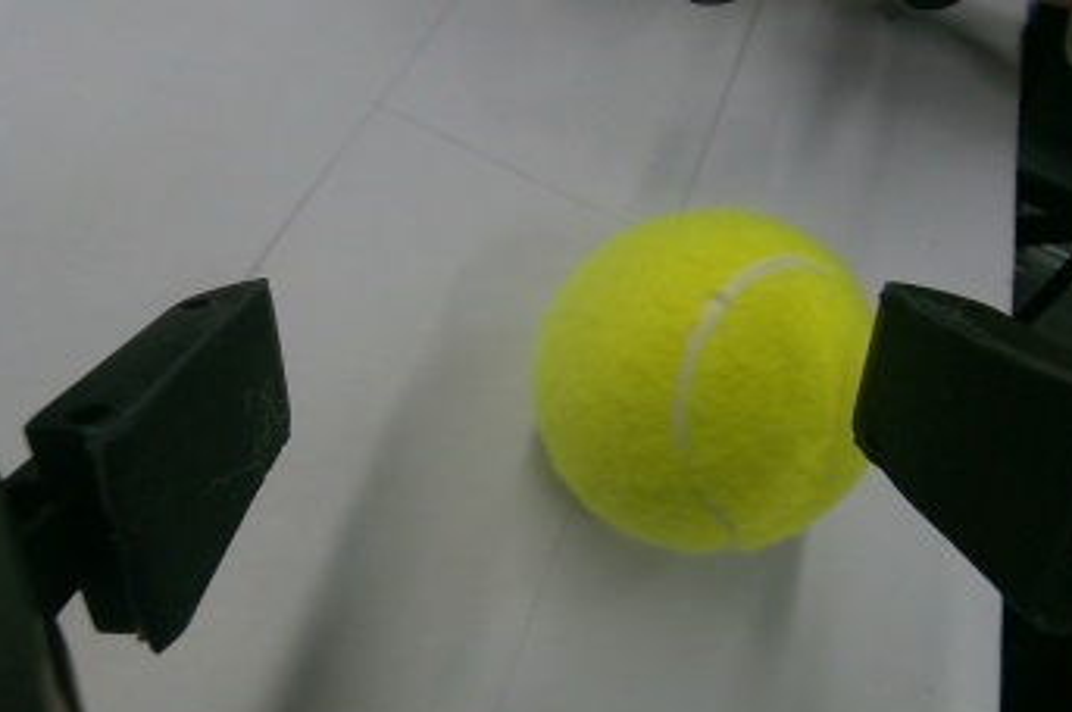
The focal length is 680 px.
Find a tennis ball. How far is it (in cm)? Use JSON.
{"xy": [711, 320], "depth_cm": 10.8}
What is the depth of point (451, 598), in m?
0.14
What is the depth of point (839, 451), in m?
0.11
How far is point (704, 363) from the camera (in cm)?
10.7
